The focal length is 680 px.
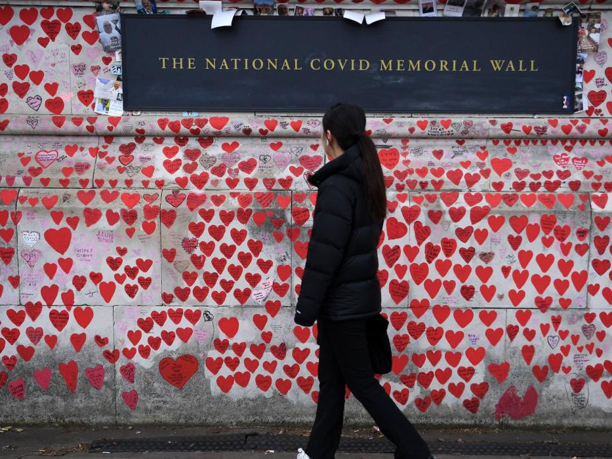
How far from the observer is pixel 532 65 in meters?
4.69

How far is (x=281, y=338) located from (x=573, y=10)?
3011mm

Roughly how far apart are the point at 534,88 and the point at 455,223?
114cm

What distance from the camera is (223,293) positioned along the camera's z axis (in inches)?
181

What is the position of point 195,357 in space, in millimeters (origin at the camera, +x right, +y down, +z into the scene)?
(-745, 870, 4608)

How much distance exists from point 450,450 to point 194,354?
1800 millimetres

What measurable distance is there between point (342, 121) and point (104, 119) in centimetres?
209

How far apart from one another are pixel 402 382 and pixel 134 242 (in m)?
2.04

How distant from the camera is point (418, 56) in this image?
15.5 ft

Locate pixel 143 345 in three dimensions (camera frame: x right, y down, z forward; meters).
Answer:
(-1.10, 0.79, 4.63)

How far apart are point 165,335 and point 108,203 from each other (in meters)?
0.97

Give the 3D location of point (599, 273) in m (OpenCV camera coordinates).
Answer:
(1.98, 0.30, 4.47)

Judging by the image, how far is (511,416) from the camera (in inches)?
178

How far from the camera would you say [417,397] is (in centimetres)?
456

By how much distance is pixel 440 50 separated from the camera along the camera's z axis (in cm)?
471

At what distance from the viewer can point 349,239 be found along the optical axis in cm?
344

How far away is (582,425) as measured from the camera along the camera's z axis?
4511mm

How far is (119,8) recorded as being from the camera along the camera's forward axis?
4.77 m
